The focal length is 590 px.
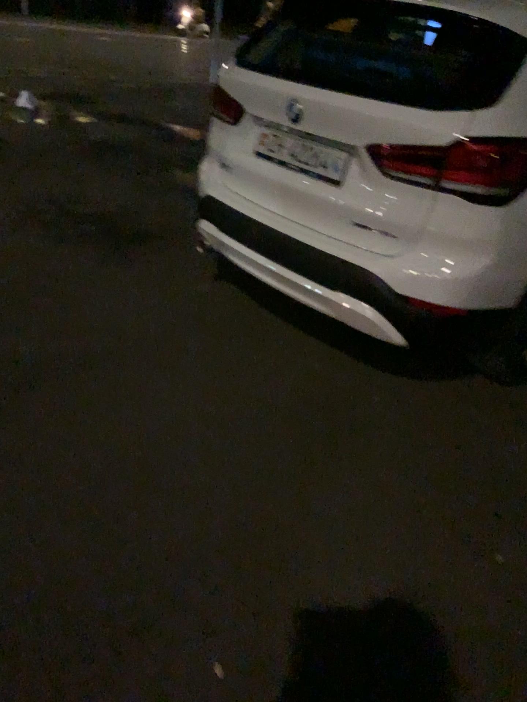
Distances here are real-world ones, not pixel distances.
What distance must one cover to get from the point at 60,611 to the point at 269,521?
0.62m

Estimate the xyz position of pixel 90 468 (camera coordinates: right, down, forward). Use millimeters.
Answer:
(-544, 398, 1861)

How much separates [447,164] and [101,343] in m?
1.55

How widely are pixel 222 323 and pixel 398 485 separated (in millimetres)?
1219

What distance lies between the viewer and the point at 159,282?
10.3 ft

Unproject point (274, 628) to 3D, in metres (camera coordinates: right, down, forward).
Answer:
(0.03, 0.71, 1.46)

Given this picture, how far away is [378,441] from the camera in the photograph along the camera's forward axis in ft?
7.17

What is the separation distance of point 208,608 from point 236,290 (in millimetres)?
1970

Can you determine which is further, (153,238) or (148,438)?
(153,238)

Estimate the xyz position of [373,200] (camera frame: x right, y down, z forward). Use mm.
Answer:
(409, -528, 2166)

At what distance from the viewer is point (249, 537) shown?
1.70 m

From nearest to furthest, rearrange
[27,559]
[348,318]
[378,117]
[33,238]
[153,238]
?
1. [27,559]
2. [378,117]
3. [348,318]
4. [33,238]
5. [153,238]

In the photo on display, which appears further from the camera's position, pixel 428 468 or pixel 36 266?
pixel 36 266

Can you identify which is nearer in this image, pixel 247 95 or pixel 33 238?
pixel 247 95

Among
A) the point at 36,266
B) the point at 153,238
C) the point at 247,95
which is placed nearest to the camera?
the point at 247,95

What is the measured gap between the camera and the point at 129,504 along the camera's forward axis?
1748 millimetres

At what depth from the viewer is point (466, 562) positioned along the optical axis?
1.72 m

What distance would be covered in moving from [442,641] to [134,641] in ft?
2.51

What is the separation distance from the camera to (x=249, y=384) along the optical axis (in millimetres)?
2410

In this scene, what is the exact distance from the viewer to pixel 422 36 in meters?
2.29

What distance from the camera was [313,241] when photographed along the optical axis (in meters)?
2.37

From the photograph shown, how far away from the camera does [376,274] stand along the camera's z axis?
7.09ft

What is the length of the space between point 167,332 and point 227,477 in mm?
975
